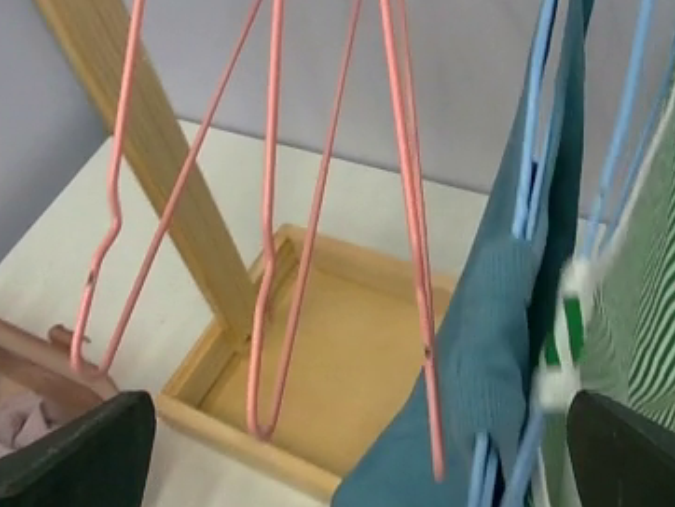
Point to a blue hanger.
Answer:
(537, 101)

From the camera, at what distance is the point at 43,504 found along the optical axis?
0.098 m

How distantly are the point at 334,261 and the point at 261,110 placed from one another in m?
0.246

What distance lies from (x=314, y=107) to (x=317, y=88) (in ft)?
0.109

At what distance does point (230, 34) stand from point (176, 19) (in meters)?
0.072

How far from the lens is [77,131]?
3.327 feet

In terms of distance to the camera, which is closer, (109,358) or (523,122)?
(523,122)

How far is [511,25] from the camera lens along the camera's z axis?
0.641m

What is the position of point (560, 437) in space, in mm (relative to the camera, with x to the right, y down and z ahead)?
(87, 72, 277)

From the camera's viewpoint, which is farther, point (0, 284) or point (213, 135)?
point (213, 135)

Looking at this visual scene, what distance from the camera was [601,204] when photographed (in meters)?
0.236

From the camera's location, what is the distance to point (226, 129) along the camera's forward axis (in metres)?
0.969

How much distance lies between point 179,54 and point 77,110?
0.653 ft

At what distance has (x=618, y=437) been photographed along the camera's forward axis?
0.385 feet

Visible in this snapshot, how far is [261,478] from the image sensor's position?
661 mm

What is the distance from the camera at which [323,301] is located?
766 millimetres

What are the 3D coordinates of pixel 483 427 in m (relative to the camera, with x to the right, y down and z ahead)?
(0.045, 0.053, 0.217)

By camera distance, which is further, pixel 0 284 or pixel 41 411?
pixel 0 284
